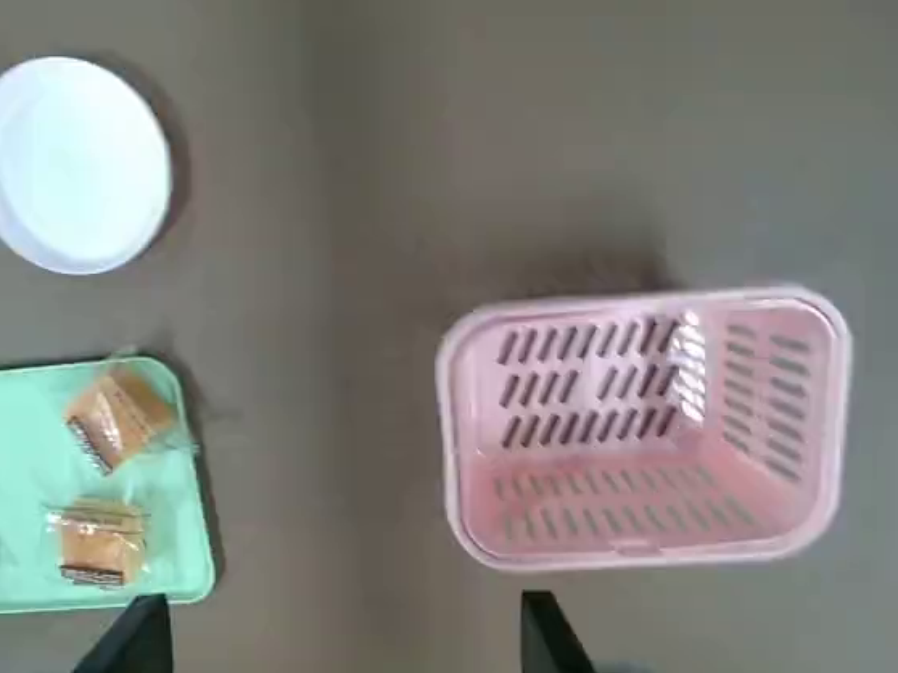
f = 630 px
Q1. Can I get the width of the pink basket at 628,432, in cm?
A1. 19.6 centimetres, roughly.

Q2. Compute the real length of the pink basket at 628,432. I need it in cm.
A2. I'd say 27.5 centimetres.

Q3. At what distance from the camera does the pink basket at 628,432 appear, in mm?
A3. About 587 millimetres from the camera.

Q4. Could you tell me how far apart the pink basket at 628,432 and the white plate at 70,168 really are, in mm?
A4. About 572 millimetres apart.

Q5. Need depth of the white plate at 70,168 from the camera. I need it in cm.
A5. Roughly 56.5 centimetres.

